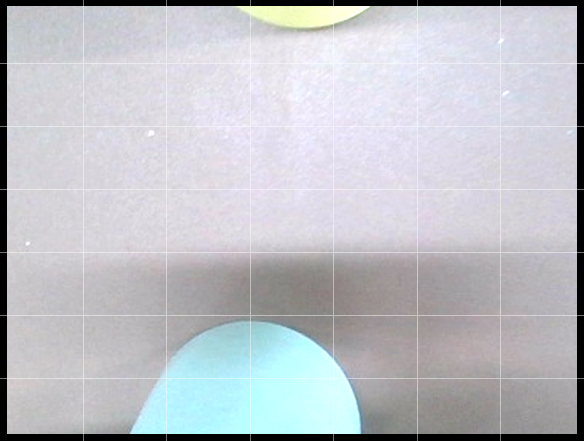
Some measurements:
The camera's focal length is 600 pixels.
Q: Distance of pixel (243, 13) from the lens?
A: 198 millimetres
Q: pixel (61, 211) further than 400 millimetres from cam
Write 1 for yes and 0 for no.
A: 0
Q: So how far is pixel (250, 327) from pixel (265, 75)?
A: 83 millimetres
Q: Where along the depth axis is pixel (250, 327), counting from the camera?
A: 198 millimetres
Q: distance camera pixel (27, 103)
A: 205 millimetres
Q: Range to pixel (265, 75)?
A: 199 millimetres
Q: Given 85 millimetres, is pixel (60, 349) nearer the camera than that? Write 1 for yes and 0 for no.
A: 0
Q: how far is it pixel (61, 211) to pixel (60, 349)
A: 49 millimetres
